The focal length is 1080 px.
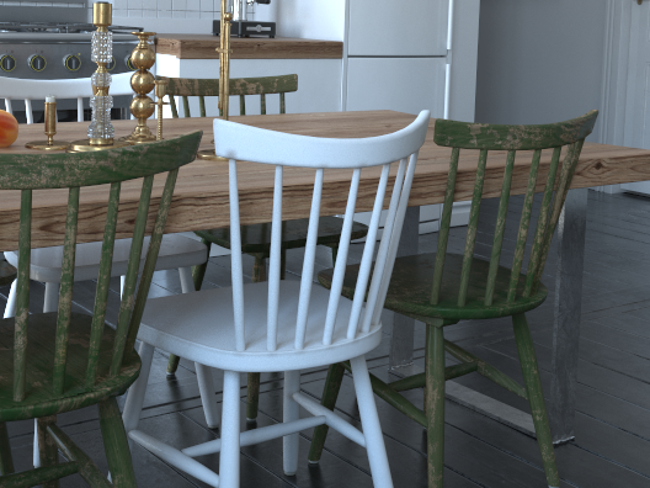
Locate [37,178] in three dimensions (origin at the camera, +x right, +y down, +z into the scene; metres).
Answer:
(-0.39, -0.09, 1.49)

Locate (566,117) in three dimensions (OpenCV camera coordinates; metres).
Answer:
(1.46, -0.76, 6.50)

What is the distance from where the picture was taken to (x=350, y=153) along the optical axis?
5.80ft

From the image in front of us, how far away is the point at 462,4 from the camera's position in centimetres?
498

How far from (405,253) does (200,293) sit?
3.23 feet

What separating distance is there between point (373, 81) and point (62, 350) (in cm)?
320

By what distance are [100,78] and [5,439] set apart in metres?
0.80

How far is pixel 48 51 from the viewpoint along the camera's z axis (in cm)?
396

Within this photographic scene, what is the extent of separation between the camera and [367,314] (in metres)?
1.98

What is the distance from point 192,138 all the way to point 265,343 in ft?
1.39

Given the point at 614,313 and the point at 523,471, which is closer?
the point at 523,471

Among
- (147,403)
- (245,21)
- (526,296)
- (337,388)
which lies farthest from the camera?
(245,21)

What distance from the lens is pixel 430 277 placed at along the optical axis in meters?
2.40

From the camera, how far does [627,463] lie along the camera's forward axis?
2.57m

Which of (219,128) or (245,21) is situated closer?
(219,128)

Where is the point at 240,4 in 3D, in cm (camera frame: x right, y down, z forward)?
(-37, -104, 465)

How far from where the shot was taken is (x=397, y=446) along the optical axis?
2627 mm

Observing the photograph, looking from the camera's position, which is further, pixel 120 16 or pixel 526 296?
pixel 120 16

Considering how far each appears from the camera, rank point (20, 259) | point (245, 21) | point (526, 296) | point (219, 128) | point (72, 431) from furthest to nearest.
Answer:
point (245, 21)
point (72, 431)
point (526, 296)
point (219, 128)
point (20, 259)

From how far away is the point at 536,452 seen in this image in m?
2.62

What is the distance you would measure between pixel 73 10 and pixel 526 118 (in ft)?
10.4

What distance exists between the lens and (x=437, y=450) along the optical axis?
2210 mm

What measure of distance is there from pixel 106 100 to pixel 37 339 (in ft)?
1.76
